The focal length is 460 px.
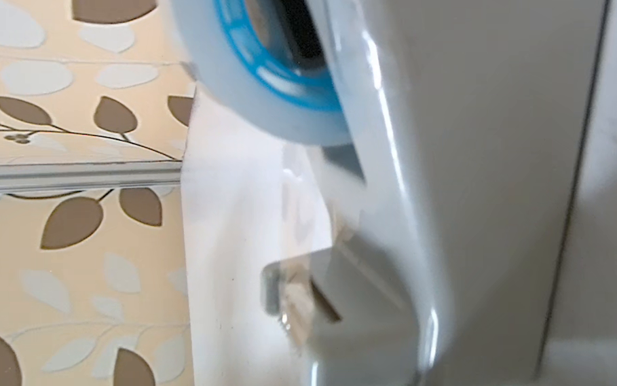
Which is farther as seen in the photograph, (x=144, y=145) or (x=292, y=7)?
(x=144, y=145)

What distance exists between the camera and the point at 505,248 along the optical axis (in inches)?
2.84

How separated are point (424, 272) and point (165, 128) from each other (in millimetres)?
739

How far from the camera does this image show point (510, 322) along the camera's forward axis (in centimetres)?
7.7

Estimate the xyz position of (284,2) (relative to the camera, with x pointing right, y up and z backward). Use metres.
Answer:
(-0.003, 0.027, -0.069)

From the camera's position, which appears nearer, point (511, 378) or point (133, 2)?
point (511, 378)

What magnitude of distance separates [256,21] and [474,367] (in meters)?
0.066

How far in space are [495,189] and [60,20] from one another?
0.559 m

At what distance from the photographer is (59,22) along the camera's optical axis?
0.525 metres

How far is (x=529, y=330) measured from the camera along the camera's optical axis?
79 mm

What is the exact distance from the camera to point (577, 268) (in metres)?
0.075

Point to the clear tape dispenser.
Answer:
(467, 123)

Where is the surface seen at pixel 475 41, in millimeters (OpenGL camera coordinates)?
(24, 20, -60)

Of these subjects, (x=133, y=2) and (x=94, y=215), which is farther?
(x=94, y=215)

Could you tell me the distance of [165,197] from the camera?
90.9 cm

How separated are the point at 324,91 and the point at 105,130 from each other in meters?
0.748

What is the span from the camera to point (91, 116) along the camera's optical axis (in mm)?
712

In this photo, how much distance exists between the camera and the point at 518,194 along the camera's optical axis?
69 millimetres
